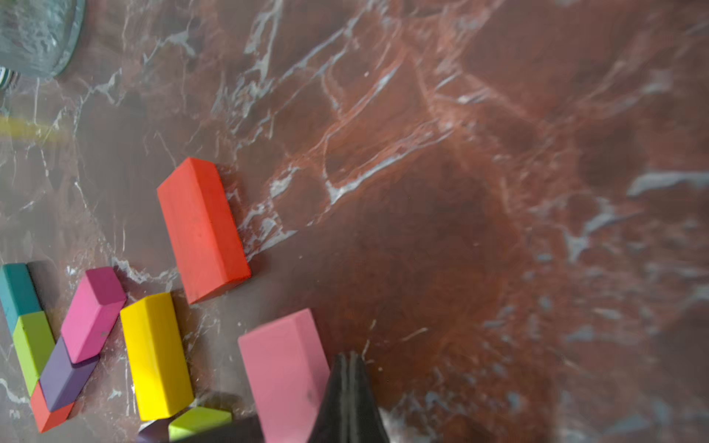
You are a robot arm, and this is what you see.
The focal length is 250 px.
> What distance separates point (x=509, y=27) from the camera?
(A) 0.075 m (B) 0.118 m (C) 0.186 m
A
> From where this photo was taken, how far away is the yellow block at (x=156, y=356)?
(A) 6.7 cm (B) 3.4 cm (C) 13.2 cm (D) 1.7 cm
C
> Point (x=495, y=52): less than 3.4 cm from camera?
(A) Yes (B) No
B
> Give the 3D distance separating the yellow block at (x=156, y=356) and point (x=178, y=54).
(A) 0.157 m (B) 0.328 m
A
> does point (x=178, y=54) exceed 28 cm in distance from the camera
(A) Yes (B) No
B
